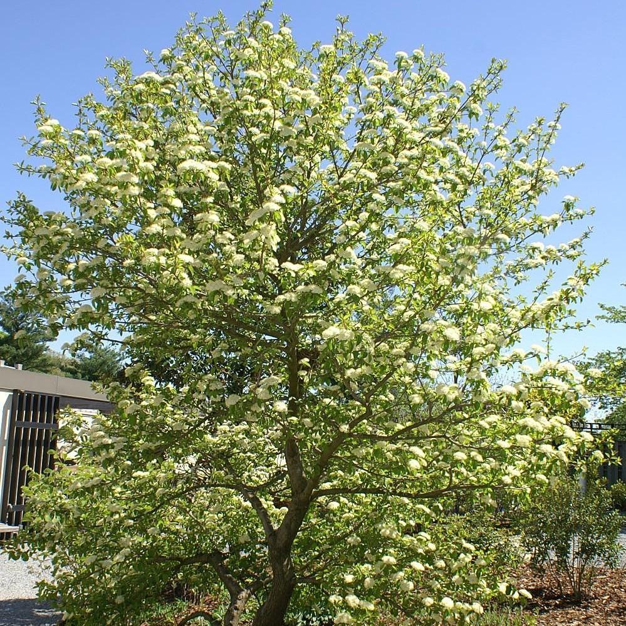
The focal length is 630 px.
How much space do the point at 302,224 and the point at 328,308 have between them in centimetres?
100

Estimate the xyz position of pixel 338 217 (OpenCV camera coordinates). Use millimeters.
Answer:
(187, -700, 4609)

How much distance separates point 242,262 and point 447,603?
249 centimetres

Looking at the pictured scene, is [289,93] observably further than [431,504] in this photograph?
No

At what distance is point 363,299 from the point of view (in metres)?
3.69

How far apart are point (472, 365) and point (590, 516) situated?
465 centimetres

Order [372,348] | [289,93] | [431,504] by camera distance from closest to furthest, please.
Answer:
[372,348], [289,93], [431,504]

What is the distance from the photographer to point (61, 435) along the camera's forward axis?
16.4 ft

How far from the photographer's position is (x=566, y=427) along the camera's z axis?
366 centimetres

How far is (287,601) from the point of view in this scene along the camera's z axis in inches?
191

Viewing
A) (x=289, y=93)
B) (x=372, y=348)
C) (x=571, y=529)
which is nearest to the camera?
(x=372, y=348)

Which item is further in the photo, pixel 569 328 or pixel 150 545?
pixel 150 545

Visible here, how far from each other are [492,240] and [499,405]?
1.26m

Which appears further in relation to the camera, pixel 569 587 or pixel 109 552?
pixel 569 587

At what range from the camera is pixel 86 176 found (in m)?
3.54

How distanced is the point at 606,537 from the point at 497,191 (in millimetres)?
4622

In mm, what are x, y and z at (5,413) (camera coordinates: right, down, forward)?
(-5427, 1779, 11141)

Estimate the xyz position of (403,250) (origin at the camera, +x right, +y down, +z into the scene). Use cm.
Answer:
(54, -37, 381)

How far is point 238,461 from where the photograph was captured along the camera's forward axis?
5332mm

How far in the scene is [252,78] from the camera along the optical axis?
415 cm

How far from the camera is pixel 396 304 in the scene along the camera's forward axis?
395 centimetres

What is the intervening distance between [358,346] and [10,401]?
9.66 meters

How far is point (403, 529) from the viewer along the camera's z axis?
493 centimetres
